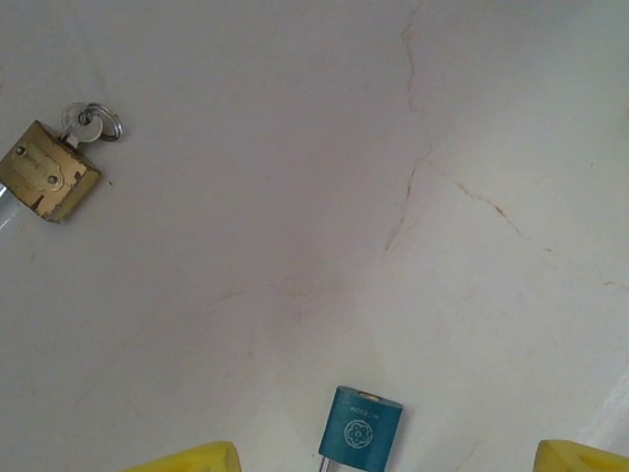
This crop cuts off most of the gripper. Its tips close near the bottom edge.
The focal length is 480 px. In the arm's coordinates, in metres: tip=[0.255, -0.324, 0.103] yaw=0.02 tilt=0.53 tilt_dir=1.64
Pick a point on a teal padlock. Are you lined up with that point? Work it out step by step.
Teal padlock: at (359, 438)
Spot straight below the gripper: (392, 404)
Gap right in the image: about -0.012 m
Gap up in the image: about -0.011 m
Image right, in the arm's axes = (cos(yaw), sin(yaw)) = (cos(0.02), sin(0.02)) = (1.000, 0.020)
Image up, in the arm's axes = (-sin(yaw), cos(yaw)) = (-0.020, 1.000)
Move = gap right * image right + gap up * image up = -0.012 * (1.000, 0.020) + (-0.011) * (-0.020, 1.000) = (-0.012, -0.011) m
Goal = tip + move = (0.255, -0.324) + (-0.012, -0.011) = (0.243, -0.335) m
Distance to move = sqrt((-0.012)^2 + (-0.011)^2) = 0.016 m
Lined up (within 0.02 m)? 0.016 < 0.02, so yes
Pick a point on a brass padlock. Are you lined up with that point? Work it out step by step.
Brass padlock: at (45, 173)
Spot straight below the gripper: (392, 404)
Gap right in the image: about -0.125 m
Gap up in the image: about 0.086 m
Image right, in the arm's axes = (cos(yaw), sin(yaw)) = (cos(0.02), sin(0.02)) = (1.000, 0.020)
Image up, in the arm's axes = (-sin(yaw), cos(yaw)) = (-0.020, 1.000)
Move = gap right * image right + gap up * image up = -0.125 * (1.000, 0.020) + 0.086 * (-0.020, 1.000) = (-0.127, 0.083) m
Goal = tip + move = (0.255, -0.324) + (-0.127, 0.083) = (0.128, -0.241) m
Distance to move = sqrt((-0.127)^2 + 0.083^2) = 0.152 m
Lined up (within 0.02 m)? 0.152 >= 0.02, so no
